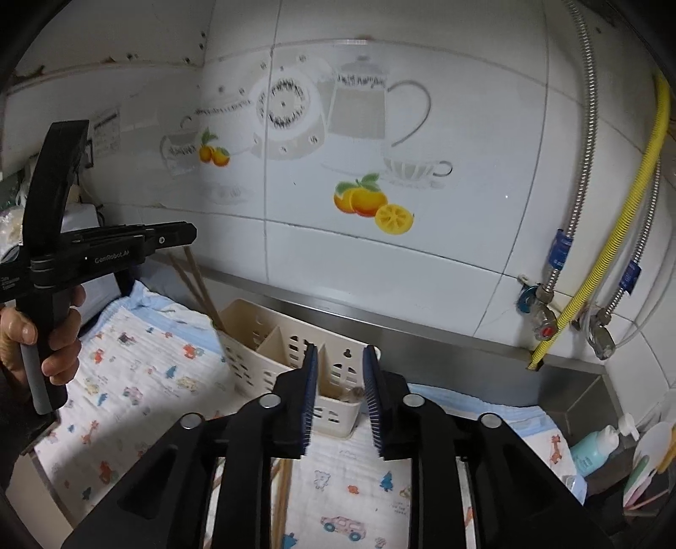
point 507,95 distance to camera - 177 mm
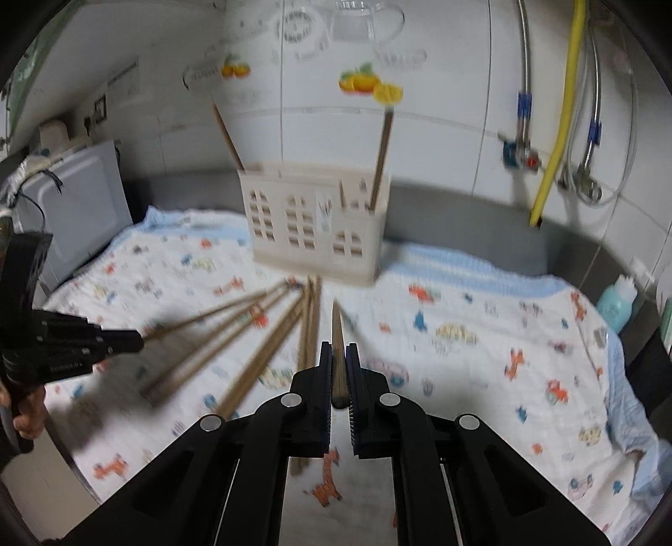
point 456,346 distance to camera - 267 mm
